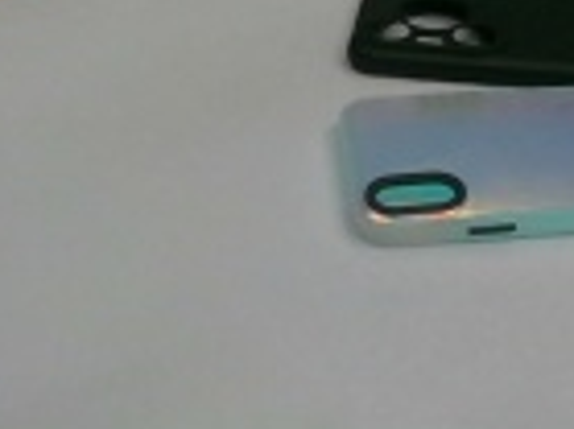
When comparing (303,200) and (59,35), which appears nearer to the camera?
(303,200)

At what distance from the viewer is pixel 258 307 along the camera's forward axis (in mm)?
269

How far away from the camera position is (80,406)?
0.244 m

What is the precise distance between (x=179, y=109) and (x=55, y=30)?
8.9 centimetres

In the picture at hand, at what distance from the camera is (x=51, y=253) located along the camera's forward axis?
29.0 centimetres

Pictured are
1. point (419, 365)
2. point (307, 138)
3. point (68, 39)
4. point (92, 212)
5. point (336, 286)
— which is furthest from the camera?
point (68, 39)

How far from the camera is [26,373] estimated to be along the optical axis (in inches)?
9.98

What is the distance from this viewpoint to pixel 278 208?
304 millimetres

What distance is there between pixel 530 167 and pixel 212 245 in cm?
11.0

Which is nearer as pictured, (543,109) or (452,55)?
(543,109)

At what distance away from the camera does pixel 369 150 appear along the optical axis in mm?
312

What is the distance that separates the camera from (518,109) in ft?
1.078

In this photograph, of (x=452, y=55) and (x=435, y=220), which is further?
(x=452, y=55)

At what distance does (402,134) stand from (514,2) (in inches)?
4.38

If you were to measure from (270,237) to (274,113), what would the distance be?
0.072 metres

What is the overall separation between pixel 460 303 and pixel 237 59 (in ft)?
0.528

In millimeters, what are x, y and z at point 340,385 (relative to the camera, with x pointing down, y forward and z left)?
(47, 245, -15)

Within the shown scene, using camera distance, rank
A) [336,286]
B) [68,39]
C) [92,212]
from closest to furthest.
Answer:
1. [336,286]
2. [92,212]
3. [68,39]

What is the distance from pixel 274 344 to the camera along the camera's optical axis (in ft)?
0.845

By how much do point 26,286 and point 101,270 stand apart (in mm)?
23

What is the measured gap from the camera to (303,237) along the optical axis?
0.957 feet

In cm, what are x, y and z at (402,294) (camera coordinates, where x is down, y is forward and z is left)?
(2.4, 27.1, -3.5)

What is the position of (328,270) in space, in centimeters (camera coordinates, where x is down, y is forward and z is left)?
(1.7, 28.0, -1.3)
